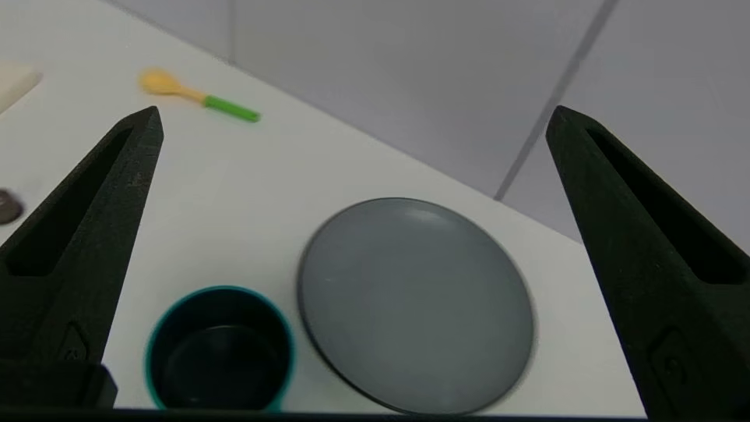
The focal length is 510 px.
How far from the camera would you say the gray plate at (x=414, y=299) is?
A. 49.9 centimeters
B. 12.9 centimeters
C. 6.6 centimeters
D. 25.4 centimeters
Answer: A
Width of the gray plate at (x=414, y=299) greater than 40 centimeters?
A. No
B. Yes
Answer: A
